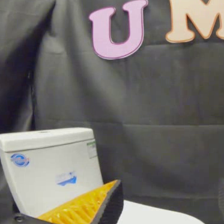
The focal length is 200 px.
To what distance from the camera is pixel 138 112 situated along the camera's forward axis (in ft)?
2.632

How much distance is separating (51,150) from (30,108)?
0.464 m

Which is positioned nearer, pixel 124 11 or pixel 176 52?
pixel 176 52

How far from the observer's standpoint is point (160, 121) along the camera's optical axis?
2.505 ft

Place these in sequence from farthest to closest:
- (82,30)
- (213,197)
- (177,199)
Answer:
(82,30), (177,199), (213,197)

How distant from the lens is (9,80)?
0.845 m

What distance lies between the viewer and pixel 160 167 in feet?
2.518

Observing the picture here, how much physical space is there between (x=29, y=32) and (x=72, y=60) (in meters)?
0.324

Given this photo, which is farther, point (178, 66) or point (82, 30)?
point (82, 30)

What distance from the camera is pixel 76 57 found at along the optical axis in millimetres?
928

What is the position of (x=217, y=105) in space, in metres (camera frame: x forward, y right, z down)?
(0.664, 0.392, -0.028)

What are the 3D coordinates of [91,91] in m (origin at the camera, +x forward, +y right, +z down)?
(0.893, -0.096, -0.104)

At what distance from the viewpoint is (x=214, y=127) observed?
67.3 cm

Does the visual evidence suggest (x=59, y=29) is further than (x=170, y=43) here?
Yes

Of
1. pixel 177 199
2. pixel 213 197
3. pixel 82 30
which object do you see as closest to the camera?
pixel 213 197

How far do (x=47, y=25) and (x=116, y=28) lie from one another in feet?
1.564

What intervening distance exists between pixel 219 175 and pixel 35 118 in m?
0.912

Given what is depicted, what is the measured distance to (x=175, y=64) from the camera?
0.714 metres

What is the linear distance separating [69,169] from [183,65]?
59.5cm

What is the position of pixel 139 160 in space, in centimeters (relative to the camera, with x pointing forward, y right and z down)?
(80.6, 10.8, 23.6)

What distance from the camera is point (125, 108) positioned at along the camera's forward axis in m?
0.827

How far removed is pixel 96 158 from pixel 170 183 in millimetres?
333

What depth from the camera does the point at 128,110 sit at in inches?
32.33
